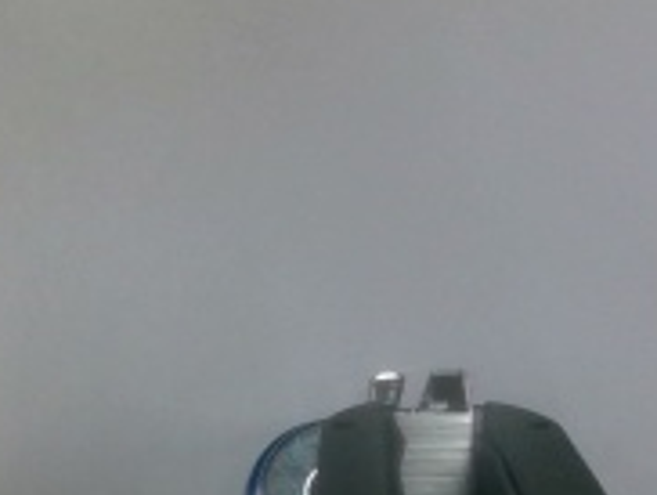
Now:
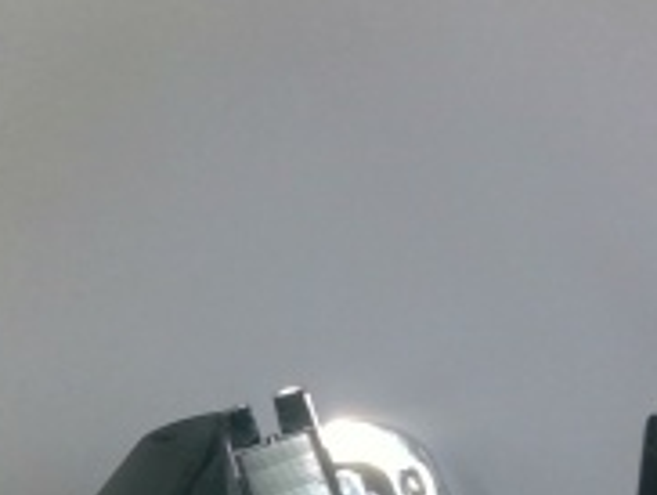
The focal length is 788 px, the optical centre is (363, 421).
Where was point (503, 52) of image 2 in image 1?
out of view
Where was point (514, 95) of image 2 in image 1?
out of view
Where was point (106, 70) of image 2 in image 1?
out of view
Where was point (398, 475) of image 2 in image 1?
moved
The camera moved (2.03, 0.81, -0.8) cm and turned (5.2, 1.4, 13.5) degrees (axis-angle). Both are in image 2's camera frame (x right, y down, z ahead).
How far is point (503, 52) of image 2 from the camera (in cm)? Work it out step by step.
In image 1: out of view, so can't triangulate
Estimated depth ≈ 21.9 cm
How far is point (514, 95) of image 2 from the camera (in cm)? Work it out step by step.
In image 1: out of view, so can't triangulate
Estimated depth ≈ 21.1 cm
